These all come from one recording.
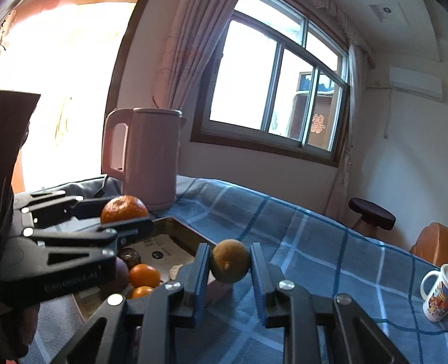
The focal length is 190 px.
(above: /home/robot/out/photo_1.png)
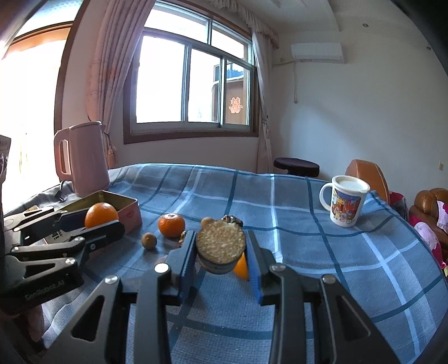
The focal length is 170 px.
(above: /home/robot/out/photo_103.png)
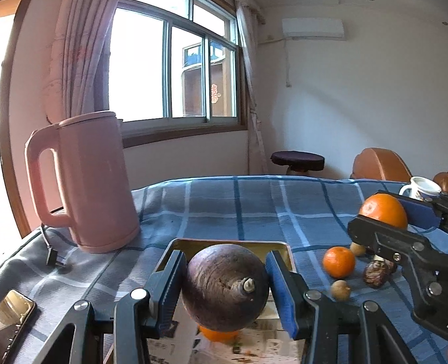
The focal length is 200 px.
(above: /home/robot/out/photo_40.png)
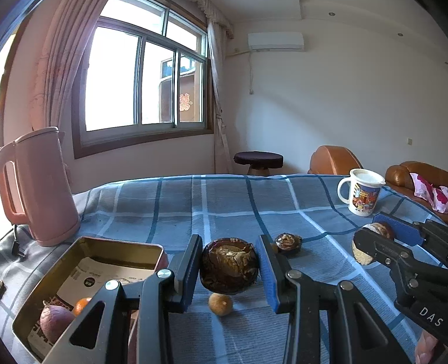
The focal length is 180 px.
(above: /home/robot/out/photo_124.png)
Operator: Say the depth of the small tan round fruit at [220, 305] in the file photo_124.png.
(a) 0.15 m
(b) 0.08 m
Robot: (a) 0.15 m
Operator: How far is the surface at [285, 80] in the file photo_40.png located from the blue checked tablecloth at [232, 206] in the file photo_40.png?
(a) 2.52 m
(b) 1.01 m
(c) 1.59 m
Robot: (a) 2.52 m
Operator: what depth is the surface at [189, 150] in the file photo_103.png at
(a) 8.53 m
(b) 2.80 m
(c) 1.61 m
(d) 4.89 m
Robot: (c) 1.61 m
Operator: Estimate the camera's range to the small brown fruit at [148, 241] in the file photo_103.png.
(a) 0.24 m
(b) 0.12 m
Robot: (a) 0.24 m
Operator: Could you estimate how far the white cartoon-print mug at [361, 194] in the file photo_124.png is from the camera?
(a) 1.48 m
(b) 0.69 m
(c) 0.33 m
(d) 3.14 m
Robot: (c) 0.33 m
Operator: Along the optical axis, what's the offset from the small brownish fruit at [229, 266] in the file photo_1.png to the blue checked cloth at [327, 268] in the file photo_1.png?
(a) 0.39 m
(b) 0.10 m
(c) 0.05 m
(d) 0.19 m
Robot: (d) 0.19 m
